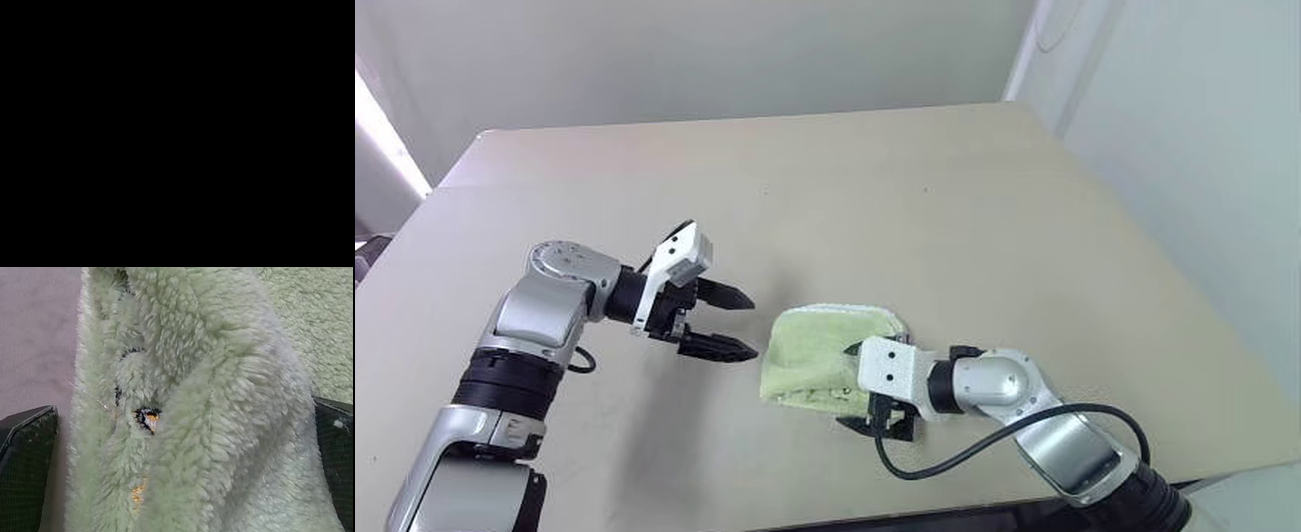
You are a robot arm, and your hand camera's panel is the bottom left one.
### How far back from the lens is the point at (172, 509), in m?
0.069 m

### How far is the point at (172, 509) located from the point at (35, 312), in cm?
8.4 cm

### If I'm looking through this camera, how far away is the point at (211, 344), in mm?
74 mm

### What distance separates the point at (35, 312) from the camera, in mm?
118 mm

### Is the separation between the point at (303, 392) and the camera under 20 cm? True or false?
true

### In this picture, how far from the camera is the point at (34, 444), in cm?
7.7 cm

